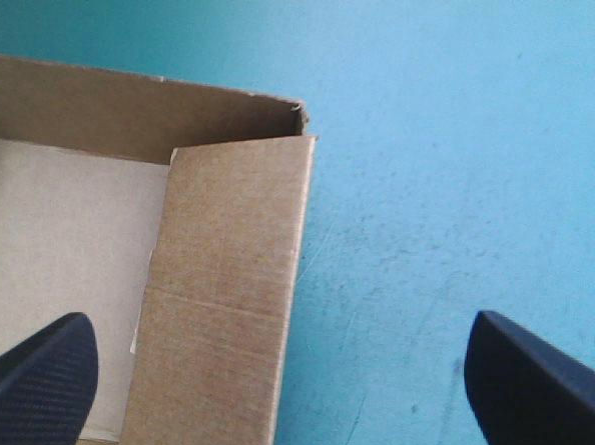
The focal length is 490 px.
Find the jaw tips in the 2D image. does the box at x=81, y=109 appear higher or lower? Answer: Higher
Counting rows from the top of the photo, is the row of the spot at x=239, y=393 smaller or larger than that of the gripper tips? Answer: Larger
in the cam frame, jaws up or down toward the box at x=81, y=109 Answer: Up
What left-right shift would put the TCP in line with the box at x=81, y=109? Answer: Left by 10.8 centimeters
